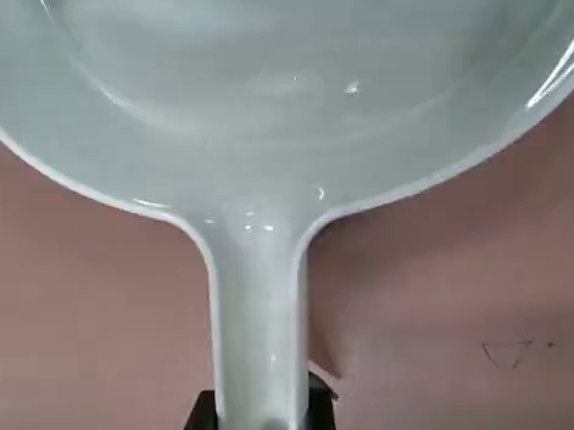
What distance is point [21, 424] from the camera at?

25.8cm.

Please tell me the depth of point [83, 219] as seen from the camera.

I'd say 21.9cm.

How far from the camera would you say point [445, 408] is?

It's about 22.4cm away.

What is the depth value of point [434, 180]?

Looks like 14.6cm.

Depth to point [422, 422], please.

22.7cm.

What distance separates point [523, 255] from the camera?

Looks like 19.9cm.

how far away is point [198, 11] from the camera in this shot

Roughly 19.6cm.

